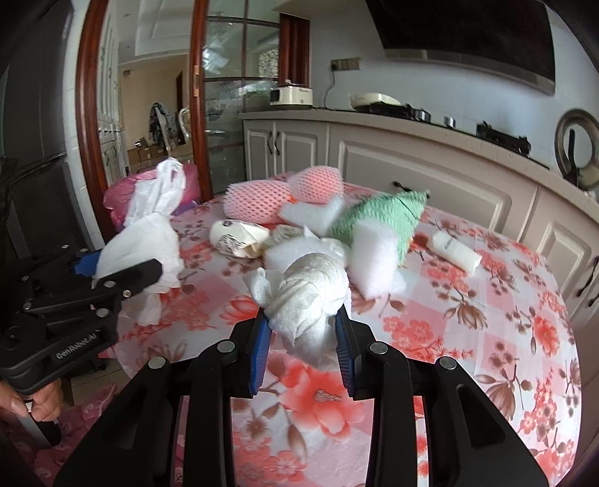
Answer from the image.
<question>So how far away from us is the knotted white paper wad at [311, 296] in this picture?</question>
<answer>The camera is 9.9cm from the knotted white paper wad at [311, 296].</answer>
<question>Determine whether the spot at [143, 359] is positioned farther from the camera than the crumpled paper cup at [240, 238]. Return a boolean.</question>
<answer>False</answer>
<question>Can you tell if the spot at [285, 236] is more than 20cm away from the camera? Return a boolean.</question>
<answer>True</answer>
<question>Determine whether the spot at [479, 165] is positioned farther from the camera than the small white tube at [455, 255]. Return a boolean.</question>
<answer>True</answer>
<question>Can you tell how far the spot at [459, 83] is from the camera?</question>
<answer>The depth is 70.2cm.</answer>
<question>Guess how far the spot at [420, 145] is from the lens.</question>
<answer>The spot at [420, 145] sits about 54.7cm away.</answer>
